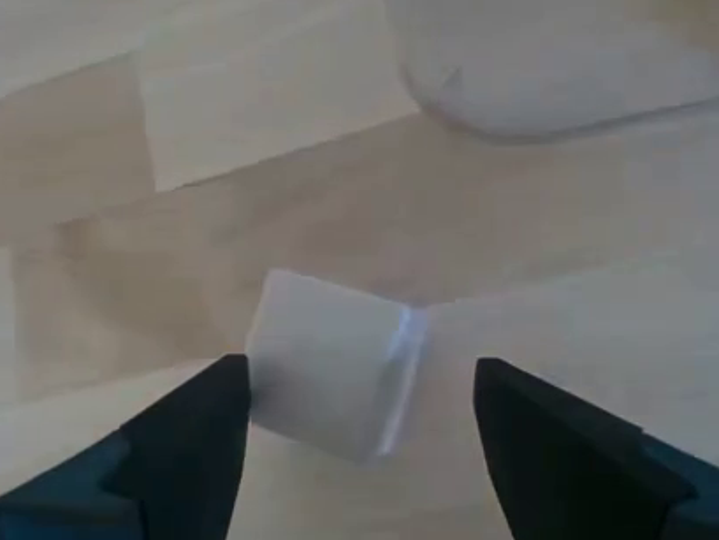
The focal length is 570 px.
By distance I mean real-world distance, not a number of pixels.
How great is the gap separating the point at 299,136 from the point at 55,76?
3.06 inches

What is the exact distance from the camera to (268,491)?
11.8 centimetres

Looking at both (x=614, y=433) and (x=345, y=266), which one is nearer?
(x=614, y=433)

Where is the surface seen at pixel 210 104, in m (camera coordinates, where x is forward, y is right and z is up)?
(0.137, -0.037, 0.041)

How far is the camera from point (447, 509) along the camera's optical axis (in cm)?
10.9

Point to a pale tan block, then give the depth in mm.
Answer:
(324, 387), 104 mm

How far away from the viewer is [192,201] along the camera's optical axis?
0.134 meters

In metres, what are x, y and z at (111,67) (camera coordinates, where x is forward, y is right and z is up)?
(0.146, -0.067, 0.054)

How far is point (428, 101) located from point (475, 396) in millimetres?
62

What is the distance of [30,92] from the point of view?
0.152 metres

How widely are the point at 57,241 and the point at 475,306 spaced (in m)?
0.108

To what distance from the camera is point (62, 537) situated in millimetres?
40

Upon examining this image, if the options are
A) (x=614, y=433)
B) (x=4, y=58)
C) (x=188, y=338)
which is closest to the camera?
(x=614, y=433)

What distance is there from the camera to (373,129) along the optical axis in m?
0.125

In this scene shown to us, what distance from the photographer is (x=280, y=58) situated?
13.4cm

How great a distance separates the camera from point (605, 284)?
0.357 feet

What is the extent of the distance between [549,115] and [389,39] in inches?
1.53
